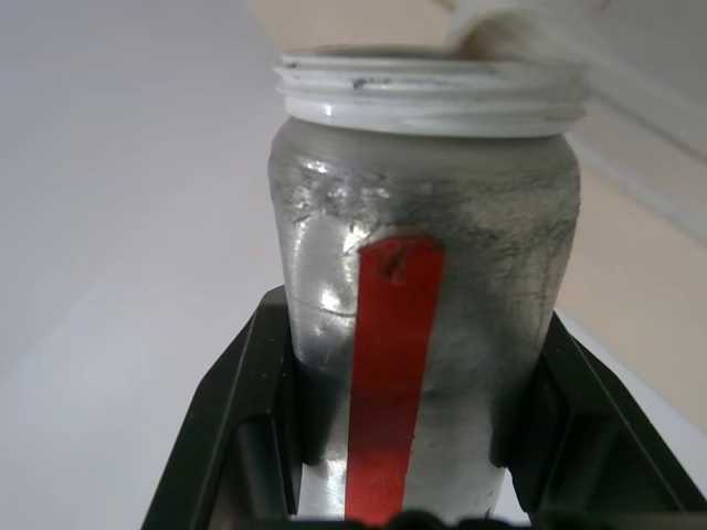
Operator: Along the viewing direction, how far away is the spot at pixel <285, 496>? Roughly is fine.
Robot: 0.07 m
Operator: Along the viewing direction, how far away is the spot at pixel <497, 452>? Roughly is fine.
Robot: 0.07 m
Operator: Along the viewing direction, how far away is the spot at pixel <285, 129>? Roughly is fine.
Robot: 0.06 m
